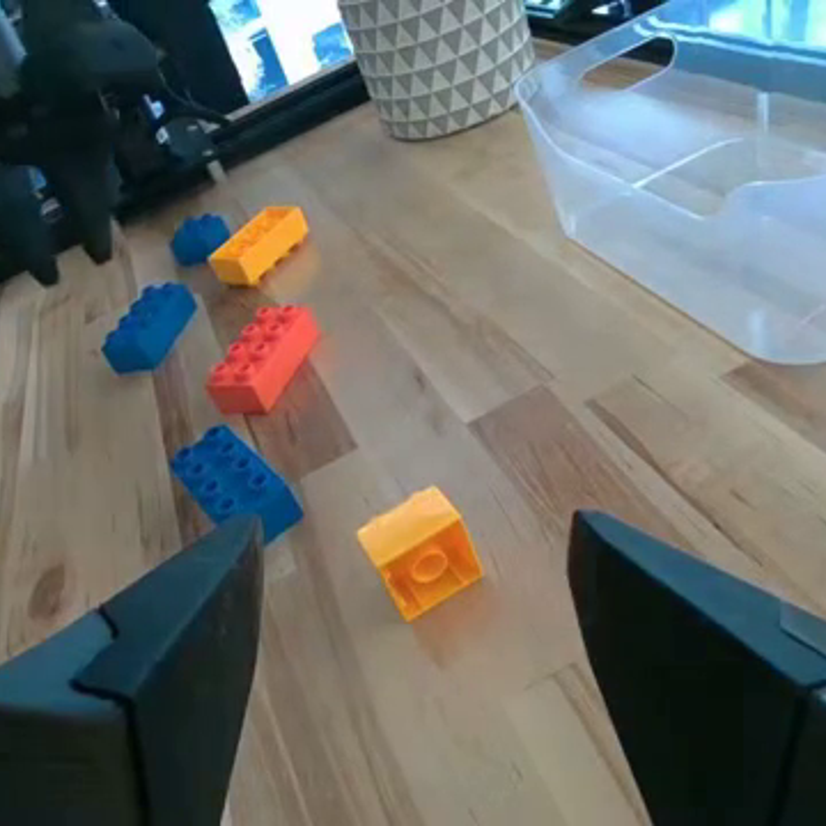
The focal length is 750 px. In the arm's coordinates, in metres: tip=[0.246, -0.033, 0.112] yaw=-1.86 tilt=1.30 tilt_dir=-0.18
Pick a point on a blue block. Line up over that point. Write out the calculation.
Blue block: at (235, 485)
Spot straight below the gripper: below the image
Error right in the image ≈ -0.102 m
Error up in the image ≈ 0.154 m
Image right, in the arm's axes = (cos(yaw), sin(yaw)) = (cos(-1.86), sin(-1.86)) = (-0.285, -0.958)
Image up, in the arm's axes = (-sin(yaw), cos(yaw)) = (0.958, -0.285)
Move = error right × image right + error up × image up = -0.102 × (-0.285, -0.958) + 0.154 × (0.958, -0.285) = (0.177, 0.054) m
Goal = tip + move = (0.246, -0.033) + (0.177, 0.054) = (0.423, 0.021) m
Length of the move = √(0.177² + 0.054²) = 0.185 m
Lined up to begin with (within 0.02 m)? 0.185 ≥ 0.02, so no
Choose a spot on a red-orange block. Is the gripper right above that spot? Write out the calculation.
Red-orange block: at (251, 379)
Spot straight below the gripper: below the image
Error right in the image ≈ -0.104 m
Error up in the image ≈ 0.229 m
Image right, in the arm's axes = (cos(yaw), sin(yaw)) = (cos(-1.86), sin(-1.86)) = (-0.285, -0.958)
Image up, in the arm's axes = (-sin(yaw), cos(yaw)) = (0.958, -0.285)
Move = error right × image right + error up × image up = -0.104 × (-0.285, -0.958) + 0.229 × (0.958, -0.285) = (0.249, 0.034) m
Goal = tip + move = (0.246, -0.033) + (0.249, 0.034) = (0.495, 0.001) m
Length of the move = √(0.249² + 0.034²) = 0.251 m
Lined up (within 0.02 m)? 0.251 ≥ 0.02, so no
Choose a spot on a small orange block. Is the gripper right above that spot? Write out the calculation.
Small orange block: at (414, 538)
Spot straight below the gripper: below the image
Error right in the image ≈ -0.025 m
Error up in the image ≈ 0.093 m
Image right, in the arm's axes = (cos(yaw), sin(yaw)) = (cos(-1.86), sin(-1.86)) = (-0.285, -0.958)
Image up, in the arm's axes = (-sin(yaw), cos(yaw)) = (0.958, -0.285)
Move = error right × image right + error up × image up = -0.025 × (-0.285, -0.958) + 0.093 × (0.958, -0.285) = (0.096, -0.003) m
Goal = tip + move = (0.246, -0.033) + (0.096, -0.003) = (0.342, -0.036) m
Length of the move = √(0.096² + (-0.003)²) = 0.096 m
Lined up (within 0.02 m)? 0.096 ≥ 0.02, so no
